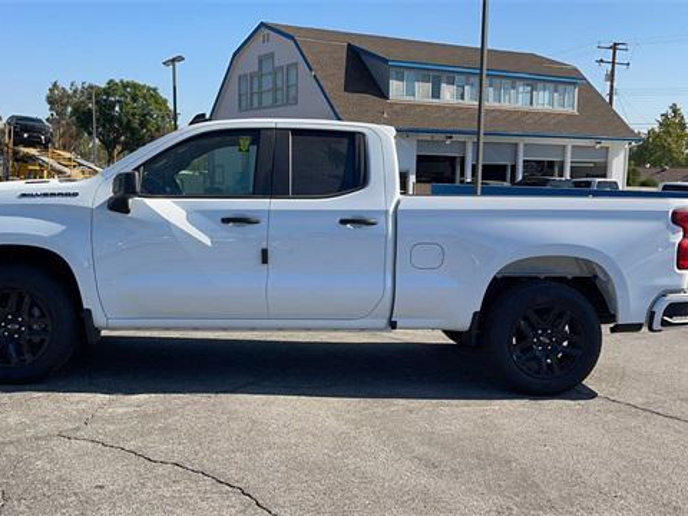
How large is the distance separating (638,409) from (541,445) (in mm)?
1264

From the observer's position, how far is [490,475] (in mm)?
4151

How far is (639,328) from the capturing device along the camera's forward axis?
228 inches

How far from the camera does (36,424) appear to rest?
460 cm

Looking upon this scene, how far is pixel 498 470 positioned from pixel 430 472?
0.40 metres

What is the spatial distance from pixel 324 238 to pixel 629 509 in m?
2.63

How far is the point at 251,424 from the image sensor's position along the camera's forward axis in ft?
15.6

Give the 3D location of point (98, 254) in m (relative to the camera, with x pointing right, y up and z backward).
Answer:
(-1.80, 0.03, -5.26)

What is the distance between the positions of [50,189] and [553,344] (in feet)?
13.0

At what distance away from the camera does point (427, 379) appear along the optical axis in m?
6.14

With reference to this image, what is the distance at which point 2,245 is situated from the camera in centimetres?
524

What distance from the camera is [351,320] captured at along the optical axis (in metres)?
5.49

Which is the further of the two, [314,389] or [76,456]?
[314,389]

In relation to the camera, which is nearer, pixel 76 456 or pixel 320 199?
pixel 76 456

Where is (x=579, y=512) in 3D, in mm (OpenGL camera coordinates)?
(1184, -1281, -3763)

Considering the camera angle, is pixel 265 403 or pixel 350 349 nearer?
pixel 265 403

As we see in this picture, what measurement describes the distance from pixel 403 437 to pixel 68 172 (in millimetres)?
27930

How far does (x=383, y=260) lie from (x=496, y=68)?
115ft

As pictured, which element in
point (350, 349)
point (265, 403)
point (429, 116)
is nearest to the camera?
point (265, 403)

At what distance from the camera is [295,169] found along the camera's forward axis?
18.1 ft

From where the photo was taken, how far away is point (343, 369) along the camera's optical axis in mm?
6343

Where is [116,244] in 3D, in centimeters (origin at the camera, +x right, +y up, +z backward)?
(-166, 10, -526)

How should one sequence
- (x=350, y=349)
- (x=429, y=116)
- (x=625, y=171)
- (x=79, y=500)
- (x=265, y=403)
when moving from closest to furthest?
(x=79, y=500), (x=265, y=403), (x=350, y=349), (x=429, y=116), (x=625, y=171)
